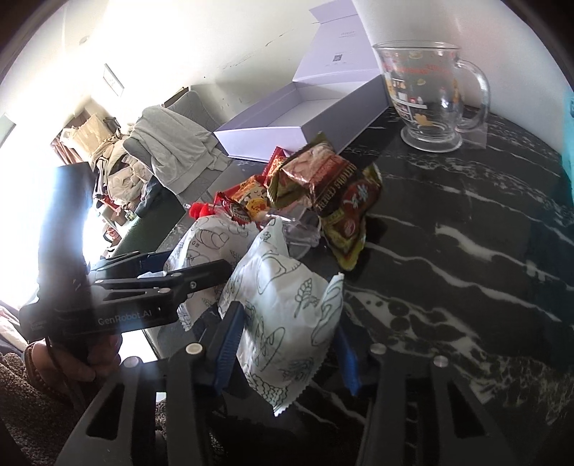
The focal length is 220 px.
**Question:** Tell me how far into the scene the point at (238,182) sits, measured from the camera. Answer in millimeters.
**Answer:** 304 mm

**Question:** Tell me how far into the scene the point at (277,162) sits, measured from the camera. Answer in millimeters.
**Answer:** 238 mm

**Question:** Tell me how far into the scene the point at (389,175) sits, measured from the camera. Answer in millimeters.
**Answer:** 189 mm

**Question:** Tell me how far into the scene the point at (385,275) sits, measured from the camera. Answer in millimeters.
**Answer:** 138 mm

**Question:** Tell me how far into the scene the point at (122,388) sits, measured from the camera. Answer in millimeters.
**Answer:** 50 mm

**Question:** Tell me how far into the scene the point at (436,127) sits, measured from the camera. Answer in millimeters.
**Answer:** 154 mm

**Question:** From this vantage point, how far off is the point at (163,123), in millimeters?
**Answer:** 730 mm

